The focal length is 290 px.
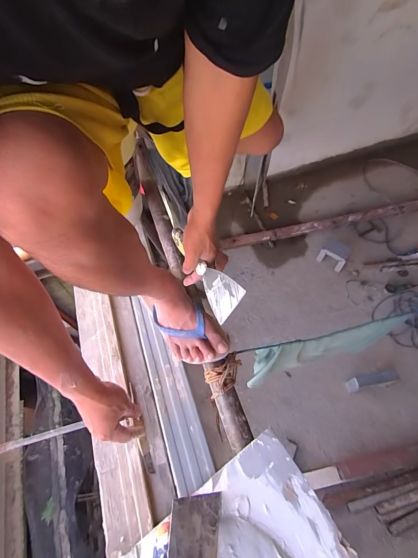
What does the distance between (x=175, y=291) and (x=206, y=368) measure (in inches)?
6.98

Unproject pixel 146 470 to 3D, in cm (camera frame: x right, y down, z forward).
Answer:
(-11.5, 35.3, 52.8)

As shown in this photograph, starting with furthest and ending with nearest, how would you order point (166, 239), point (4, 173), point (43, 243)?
point (166, 239) > point (43, 243) > point (4, 173)

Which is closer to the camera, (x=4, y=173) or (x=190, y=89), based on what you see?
(x=4, y=173)

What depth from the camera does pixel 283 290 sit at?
2.576m

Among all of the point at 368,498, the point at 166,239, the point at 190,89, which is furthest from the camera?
the point at 368,498

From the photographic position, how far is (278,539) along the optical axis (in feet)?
1.508

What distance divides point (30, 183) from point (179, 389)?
1.625 ft

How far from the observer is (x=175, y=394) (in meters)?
0.602

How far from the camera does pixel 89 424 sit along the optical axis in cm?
43.9

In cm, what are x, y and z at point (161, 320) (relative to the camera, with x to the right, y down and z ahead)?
(-10.6, 9.3, 64.1)

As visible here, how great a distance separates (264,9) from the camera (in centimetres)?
26.9

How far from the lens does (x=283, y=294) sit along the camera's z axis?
254.8 centimetres

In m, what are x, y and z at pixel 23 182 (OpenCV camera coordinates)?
(-0.148, -0.077, 0.227)

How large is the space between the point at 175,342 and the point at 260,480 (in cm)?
29.5

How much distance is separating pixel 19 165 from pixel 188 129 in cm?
24.2

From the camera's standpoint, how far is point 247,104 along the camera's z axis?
0.363m

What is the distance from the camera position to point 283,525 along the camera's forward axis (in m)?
0.470

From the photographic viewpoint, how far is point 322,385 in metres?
2.315

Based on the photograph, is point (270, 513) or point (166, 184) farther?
point (166, 184)

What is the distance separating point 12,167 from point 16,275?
5.56 inches

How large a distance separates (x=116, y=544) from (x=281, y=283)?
2.355 meters
